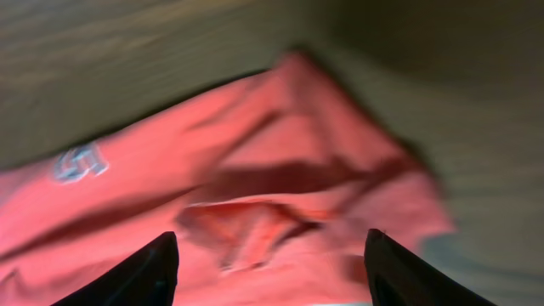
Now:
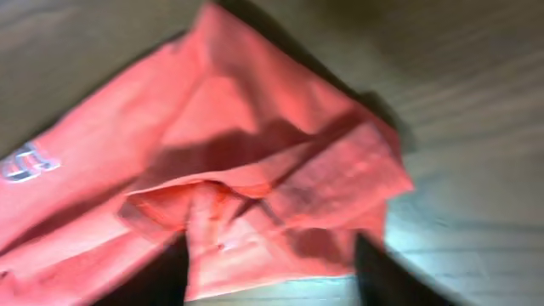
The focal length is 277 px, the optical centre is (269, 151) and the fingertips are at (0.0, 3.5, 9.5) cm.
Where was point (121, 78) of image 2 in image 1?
[192, 102]
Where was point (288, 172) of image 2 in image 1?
[346, 203]
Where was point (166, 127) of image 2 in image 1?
[229, 150]
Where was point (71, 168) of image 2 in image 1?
[120, 175]
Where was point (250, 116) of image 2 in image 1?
[315, 150]
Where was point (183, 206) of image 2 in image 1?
[240, 223]
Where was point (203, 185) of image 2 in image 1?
[264, 205]
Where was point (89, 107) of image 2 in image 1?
[156, 122]
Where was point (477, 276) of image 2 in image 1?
out of view
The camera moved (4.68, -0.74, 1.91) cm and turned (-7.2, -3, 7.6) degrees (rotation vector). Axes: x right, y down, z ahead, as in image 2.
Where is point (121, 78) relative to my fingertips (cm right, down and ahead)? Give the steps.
In image 1: (192, 102)
Lens distortion: small
With the camera's turn undone = (192, 102) rotated by (7.2, 3, -7.6) degrees = (197, 76)
Shift in x = 197 − 121 = 76 px
Pixels from centre = 197 − 269 = -72 px
Depth = (focal length × move right − pixels from centre × move ahead) / shift = (277 × 4.68 − (-72) × 1.91) / 76 = (1296.36 − (-137.52)) / 76 = 1433.88 / 76 = 18.9 cm
Right of the camera ≈ -10.2 cm
Down from the camera ≈ -5.1 cm
From the fingertips = (right, down, depth) − fingertips = (-10.2, -5.1, 18.9) − (0.0, 3.5, 9.5) = (-10.2, -8.6, 9.4) cm
Is that point where the fingertips would close? no
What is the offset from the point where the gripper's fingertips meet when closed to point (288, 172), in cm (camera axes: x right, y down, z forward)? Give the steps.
In image 1: (346, 203)
Lens distortion: small
With the camera's turn undone = (346, 203) rotated by (7.2, 3, -7.6) degrees = (365, 157)
Shift in x = 365 − 288 = 77 px
Pixels from centre = 365 − 269 = 96 px
Depth = (focal length × move right − pixels from centre × move ahead) / shift = (277 × 4.68 − 96 × 1.91) / 77 = (1296.36 − 183.36) / 77 = 1113 / 77 = 14.5 cm
Right of the camera = (x − centre x) × depth / focal length = (288 − 269) × 14.5 / 277 = 1.0 cm
Down from the camera = (y − centre y) × depth / focal length = (172 − 151) × 14.5 / 277 = 1.1 cm
From the fingertips = (right, down, depth) − fingertips = (1.0, 1.1, 14.5) − (0.0, 3.5, 9.5) = (1.0, -2.4, 5.0) cm
Is that point where the fingertips would close? no
